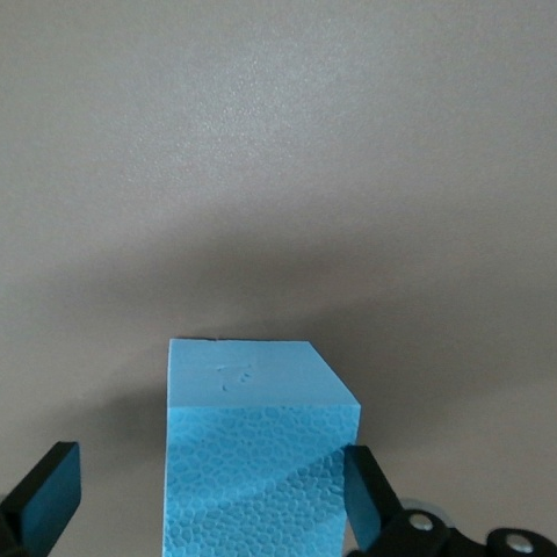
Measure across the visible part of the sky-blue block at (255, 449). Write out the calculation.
Real span: about 5.5 cm
Opposite edges: (167, 447), (342, 452)
Span in pixels = sqrt((342 - 167)^2 + (452 - 447)^2) = 175 px
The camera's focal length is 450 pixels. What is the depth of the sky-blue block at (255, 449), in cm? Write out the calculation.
Depth = focal length * real span / span in pixels = 450 * 5.5 / 175 = 14.1 cm
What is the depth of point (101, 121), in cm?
17.4
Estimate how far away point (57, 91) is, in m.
0.172
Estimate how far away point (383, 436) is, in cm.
19.9
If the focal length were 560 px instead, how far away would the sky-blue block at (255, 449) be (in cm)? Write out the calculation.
Depth = focal length * real span / span in pixels = 560 * 5.5 / 175 = 17.6 cm
